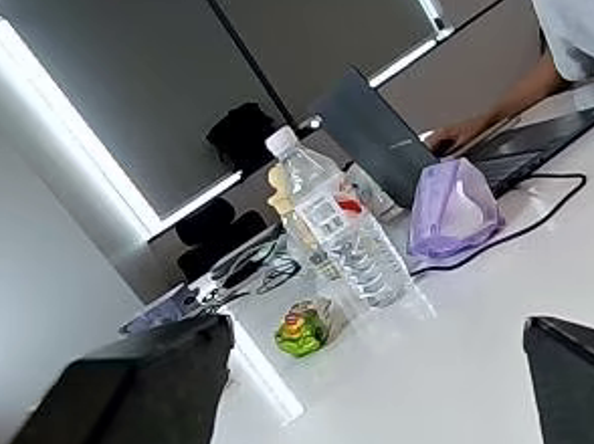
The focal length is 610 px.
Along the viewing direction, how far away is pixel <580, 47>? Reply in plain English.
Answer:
The z-distance from the camera to pixel <580, 47> is 1054 mm.
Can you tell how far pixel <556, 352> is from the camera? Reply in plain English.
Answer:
The range from the camera to pixel <556, 352> is 81 mm.
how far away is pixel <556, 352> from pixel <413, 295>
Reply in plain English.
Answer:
Going straight from pixel <413, 295> to pixel <556, 352> covers 651 mm.
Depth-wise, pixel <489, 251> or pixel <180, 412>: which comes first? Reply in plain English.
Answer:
Weighing pixel <489, 251> against pixel <180, 412> for camera distance, the nearer is pixel <180, 412>.
